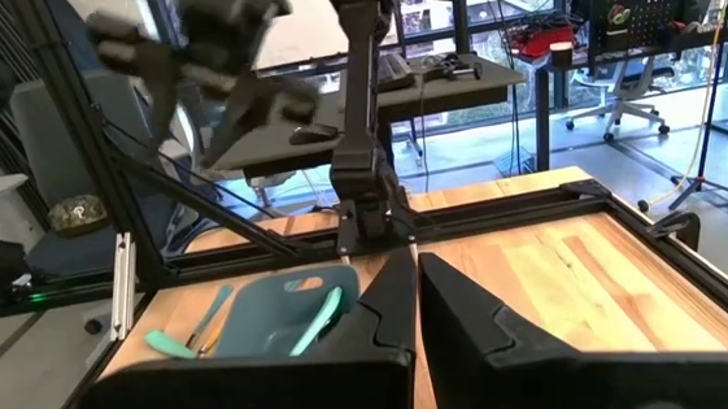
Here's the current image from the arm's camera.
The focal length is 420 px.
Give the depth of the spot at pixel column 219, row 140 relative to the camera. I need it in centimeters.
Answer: About 33.8 cm.
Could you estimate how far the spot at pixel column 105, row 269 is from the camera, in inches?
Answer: About 29.6 in.
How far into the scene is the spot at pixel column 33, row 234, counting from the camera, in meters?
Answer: About 2.000 m.
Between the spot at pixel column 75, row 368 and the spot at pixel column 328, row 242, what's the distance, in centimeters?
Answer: About 176.0 cm.
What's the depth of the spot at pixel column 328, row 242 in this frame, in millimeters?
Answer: About 686 mm.
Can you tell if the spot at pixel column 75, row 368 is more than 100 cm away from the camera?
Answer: Yes.
